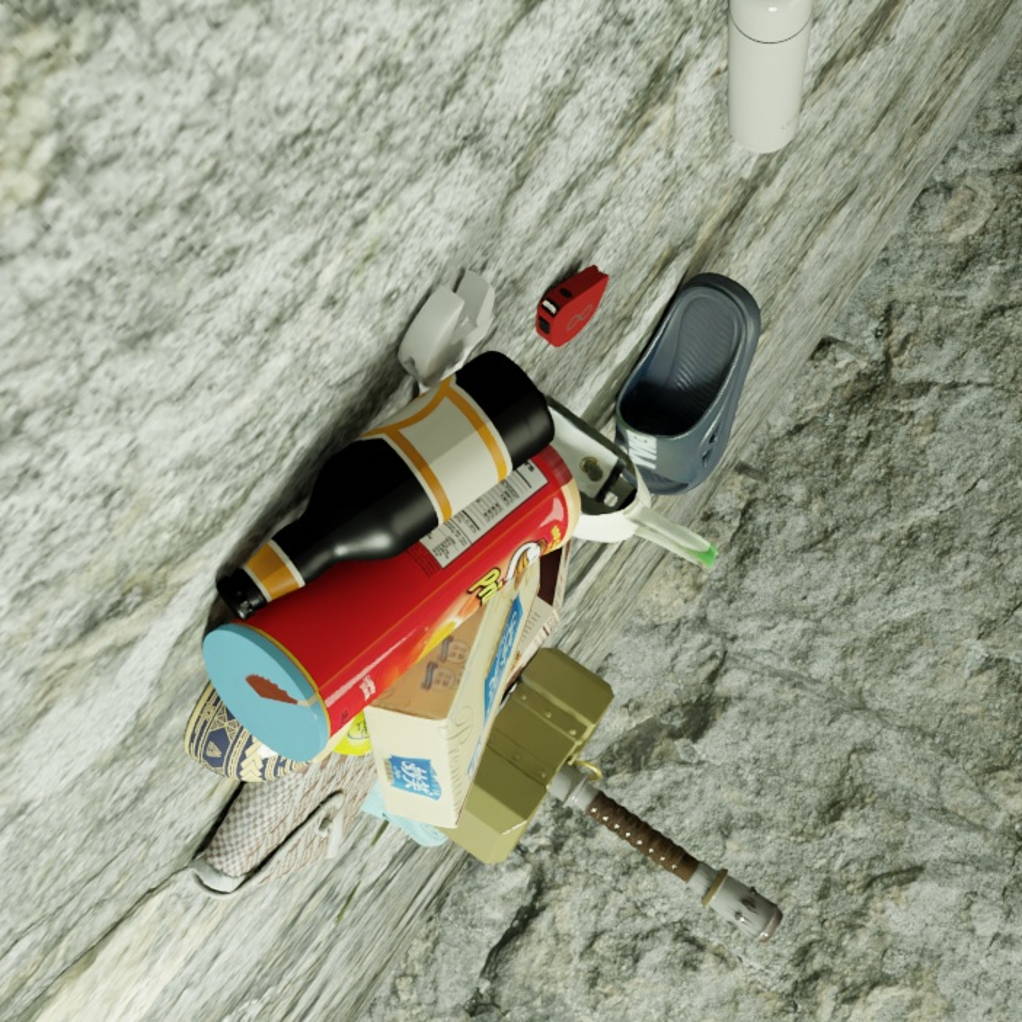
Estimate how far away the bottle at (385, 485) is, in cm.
66.4
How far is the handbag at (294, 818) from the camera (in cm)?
96.7
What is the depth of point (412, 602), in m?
0.68
